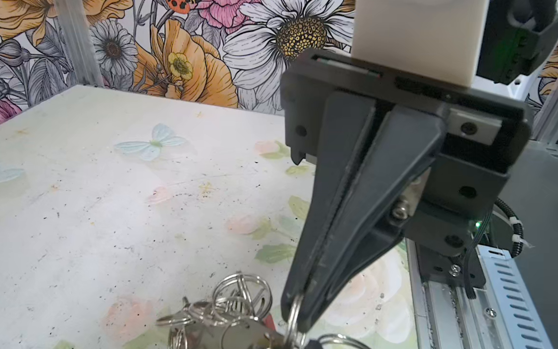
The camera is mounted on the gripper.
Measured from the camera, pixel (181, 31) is 71.5 cm away.
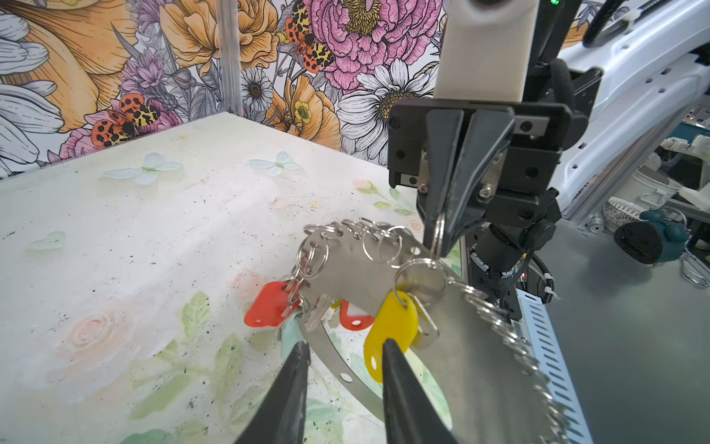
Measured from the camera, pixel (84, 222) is 35.2 cm away.
